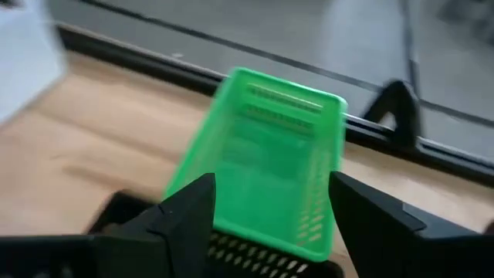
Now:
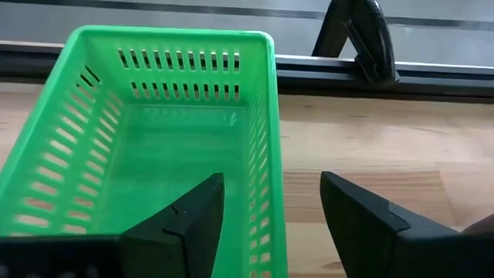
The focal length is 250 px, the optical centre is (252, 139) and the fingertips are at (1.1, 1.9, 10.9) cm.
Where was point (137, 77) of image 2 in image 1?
[254, 102]
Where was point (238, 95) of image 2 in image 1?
[310, 130]
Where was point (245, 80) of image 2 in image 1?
[319, 123]
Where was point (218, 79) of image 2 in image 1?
[302, 117]
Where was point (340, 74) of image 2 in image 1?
[380, 135]
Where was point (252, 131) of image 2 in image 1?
[316, 156]
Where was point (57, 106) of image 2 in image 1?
[218, 113]
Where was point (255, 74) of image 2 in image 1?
[328, 121]
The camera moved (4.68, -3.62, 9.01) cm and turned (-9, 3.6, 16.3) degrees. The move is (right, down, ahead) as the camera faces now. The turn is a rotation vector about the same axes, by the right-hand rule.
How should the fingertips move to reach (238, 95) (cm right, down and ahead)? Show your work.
In image 1: (310, 130)
Lens distortion: small
Without the rotation = (310, 130) rotated by (9, -3.6, -16.3) degrees = (284, 77)
Disparity in x = 284 - 238 = 46 px
Pixels from centre = 284 - 252 = 32 px
Depth = (focal length · move right - pixels from centre · move ahead) / disparity = (250 · 4.68 - 32 · 9.01) / 46 = (1170 - 288.32) / 46 = 881.68 / 46 = 19.2 cm
Right of the camera = (x - centre x) · depth / focal length = (238 - 252) · 19.2 / 250 = -1.1 cm
Down from the camera = (y - centre y) · depth / focal length = (95 - 139) · 19.2 / 250 = -3.4 cm
Offset = (right, down, depth) - fingertips = (-1.1, -3.4, 19.2) - (1.1, 1.9, 10.9) = (-2.2, -5.3, 8.3) cm
Between the fingers? no
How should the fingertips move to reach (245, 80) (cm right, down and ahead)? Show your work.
In image 1: (319, 123)
Lens distortion: small
Without the rotation = (319, 123) rotated by (9, -3.6, -16.3) degrees = (291, 67)
Disparity in x = 291 - 245 = 46 px
Pixels from centre = 291 - 252 = 39 px
Depth = (focal length · move right - pixels from centre · move ahead) / disparity = (250 · 4.68 - 39 · 9.01) / 46 = (1170 - 351.39) / 46 = 818.61 / 46 = 17.8 cm
Right of the camera = (x - centre x) · depth / focal length = (245 - 252) · 17.8 / 250 = -0.5 cm
Down from the camera = (y - centre y) · depth / focal length = (80 - 139) · 17.8 / 250 = -4.2 cm
Offset = (right, down, depth) - fingertips = (-0.5, -4.2, 17.8) - (1.1, 1.9, 10.9) = (-1.6, -6.1, 6.9) cm
Between the fingers? no
